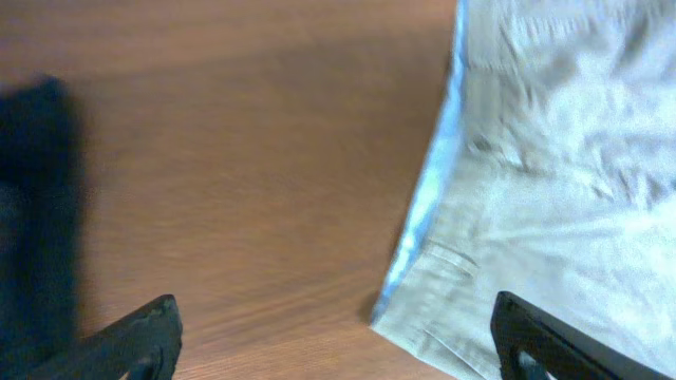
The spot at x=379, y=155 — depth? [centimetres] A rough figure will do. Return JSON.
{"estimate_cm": 34}
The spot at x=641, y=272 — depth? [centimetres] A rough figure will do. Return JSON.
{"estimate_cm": 33}
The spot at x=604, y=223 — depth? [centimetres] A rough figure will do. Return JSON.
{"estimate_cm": 34}
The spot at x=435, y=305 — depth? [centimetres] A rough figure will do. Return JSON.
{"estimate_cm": 31}
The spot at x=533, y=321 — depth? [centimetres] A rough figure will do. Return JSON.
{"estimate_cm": 8}
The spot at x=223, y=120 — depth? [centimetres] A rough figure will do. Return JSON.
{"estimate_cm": 33}
